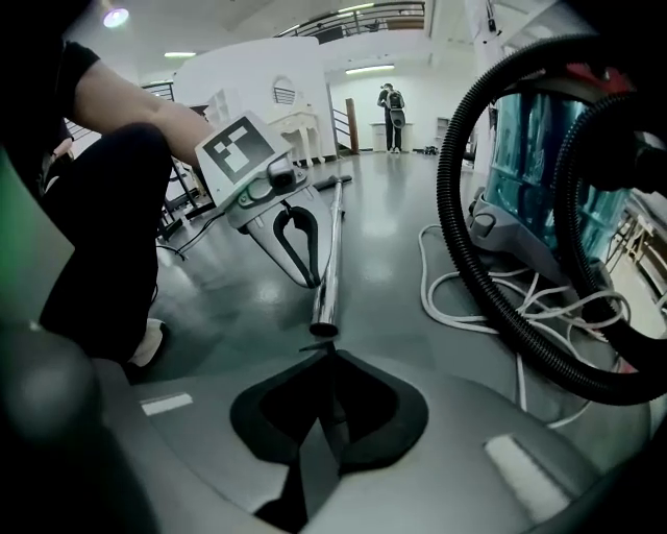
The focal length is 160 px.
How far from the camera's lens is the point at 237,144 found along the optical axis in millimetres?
108

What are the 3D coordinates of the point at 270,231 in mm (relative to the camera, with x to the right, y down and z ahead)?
(-68, -42, 159)

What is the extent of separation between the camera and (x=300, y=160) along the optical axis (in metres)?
2.10

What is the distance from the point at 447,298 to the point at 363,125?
4.72 meters

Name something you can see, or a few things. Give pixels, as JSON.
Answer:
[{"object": "person", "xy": [391, 104]}, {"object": "teal vacuum canister", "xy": [542, 177]}]

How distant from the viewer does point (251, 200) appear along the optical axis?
0.471 feet

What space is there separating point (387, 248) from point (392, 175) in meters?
0.86

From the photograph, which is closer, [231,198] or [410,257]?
[231,198]

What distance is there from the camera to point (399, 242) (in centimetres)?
32.7

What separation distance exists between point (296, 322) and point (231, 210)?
0.17 m

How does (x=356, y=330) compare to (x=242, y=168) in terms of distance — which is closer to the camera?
(x=242, y=168)

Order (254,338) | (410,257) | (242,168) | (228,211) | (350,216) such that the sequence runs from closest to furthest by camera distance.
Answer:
(242,168) < (228,211) < (254,338) < (410,257) < (350,216)

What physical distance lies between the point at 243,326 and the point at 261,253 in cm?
20.3

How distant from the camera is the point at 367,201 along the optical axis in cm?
54.0

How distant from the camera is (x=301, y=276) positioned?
6.65 inches

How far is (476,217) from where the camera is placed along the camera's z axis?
204mm

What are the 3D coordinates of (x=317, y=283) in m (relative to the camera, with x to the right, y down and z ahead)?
(-0.019, 0.014, 0.174)

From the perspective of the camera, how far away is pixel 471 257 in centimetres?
17.4
